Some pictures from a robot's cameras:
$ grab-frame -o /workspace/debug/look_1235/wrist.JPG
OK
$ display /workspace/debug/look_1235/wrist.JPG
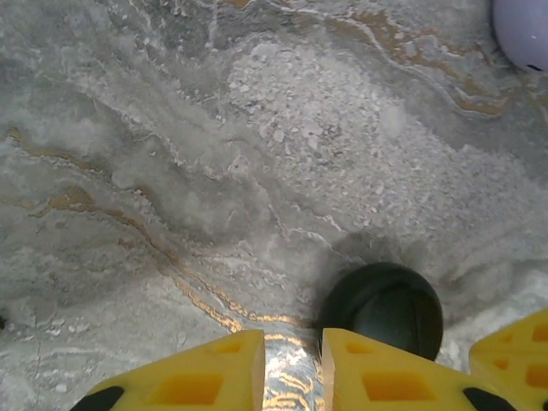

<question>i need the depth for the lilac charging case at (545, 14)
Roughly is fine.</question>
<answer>146 mm</answer>
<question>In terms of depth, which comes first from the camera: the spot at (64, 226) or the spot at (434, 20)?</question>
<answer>the spot at (64, 226)</answer>
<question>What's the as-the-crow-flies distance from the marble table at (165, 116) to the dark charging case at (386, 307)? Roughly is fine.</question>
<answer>95 mm</answer>
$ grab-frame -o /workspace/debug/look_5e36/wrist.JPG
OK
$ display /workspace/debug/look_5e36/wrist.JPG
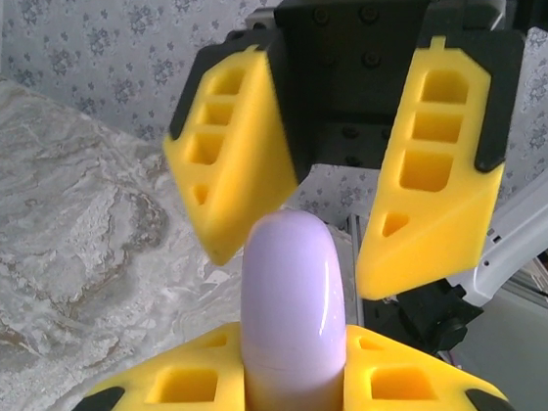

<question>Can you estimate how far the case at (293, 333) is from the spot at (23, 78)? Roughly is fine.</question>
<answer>836 mm</answer>
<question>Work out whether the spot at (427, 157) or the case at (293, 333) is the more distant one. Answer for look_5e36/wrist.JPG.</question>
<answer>the spot at (427, 157)</answer>
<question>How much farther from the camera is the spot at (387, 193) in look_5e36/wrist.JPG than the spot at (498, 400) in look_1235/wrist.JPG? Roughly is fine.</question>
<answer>30 mm</answer>
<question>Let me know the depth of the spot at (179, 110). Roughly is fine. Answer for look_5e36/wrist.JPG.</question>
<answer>120 mm</answer>
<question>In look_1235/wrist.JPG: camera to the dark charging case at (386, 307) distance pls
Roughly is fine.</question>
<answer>130 mm</answer>
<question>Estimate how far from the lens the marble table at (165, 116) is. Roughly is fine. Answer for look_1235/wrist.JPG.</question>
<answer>117 mm</answer>
